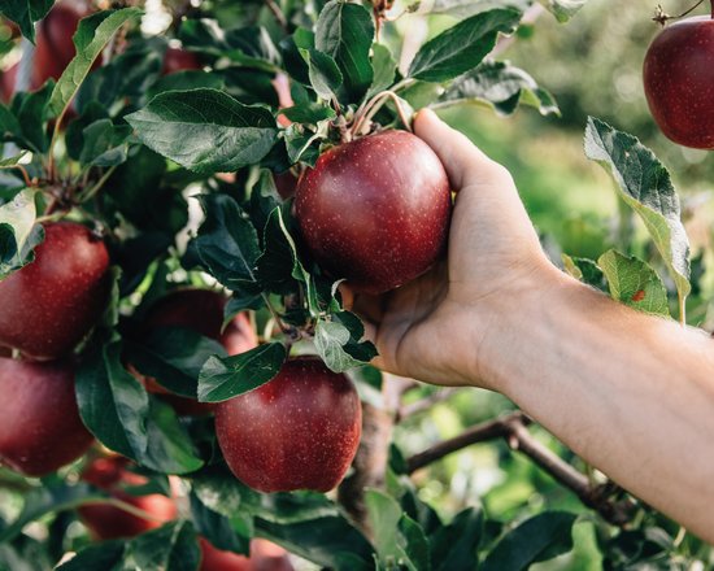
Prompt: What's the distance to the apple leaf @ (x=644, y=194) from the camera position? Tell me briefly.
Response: 62.2 centimeters.

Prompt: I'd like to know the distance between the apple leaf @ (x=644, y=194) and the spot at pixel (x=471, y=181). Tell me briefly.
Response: My estimate is 9.3 centimeters.

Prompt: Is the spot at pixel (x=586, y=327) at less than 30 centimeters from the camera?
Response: nope

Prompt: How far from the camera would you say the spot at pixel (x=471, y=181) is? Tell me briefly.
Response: It's about 67.7 centimeters away.

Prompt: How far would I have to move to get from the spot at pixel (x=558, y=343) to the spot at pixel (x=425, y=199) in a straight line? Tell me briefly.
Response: ~9.3 centimeters

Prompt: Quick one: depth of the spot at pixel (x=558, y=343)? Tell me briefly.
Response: Roughly 64.5 centimeters from the viewpoint.

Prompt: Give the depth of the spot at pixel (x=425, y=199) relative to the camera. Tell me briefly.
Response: Its depth is about 64.1 centimeters.

